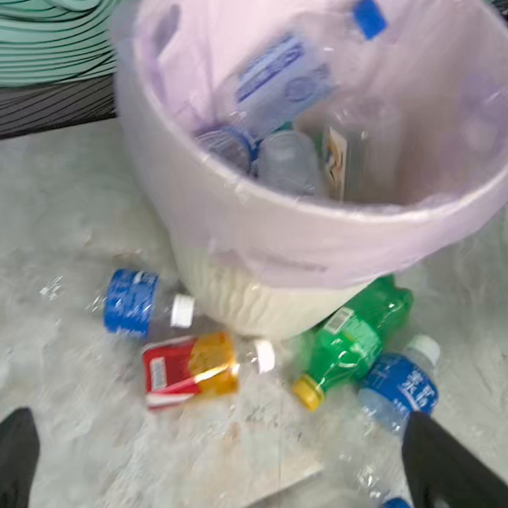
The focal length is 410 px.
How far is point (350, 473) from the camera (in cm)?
40.2
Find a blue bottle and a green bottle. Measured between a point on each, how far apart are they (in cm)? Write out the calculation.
Blue bottle: pixel (398, 389), depth ≈ 38.5 cm
Green bottle: pixel (354, 333), depth ≈ 41.1 cm
Gap in the image plane ≈ 5.2 cm
Depth gap = 41.1 − 38.5 = 2.6 cm
Straight-line distance = √(gap in the image plane² + depth gap²) = √(5.2² + 2.6²) = 5.8 cm
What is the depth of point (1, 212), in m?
0.52
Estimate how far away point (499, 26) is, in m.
0.29
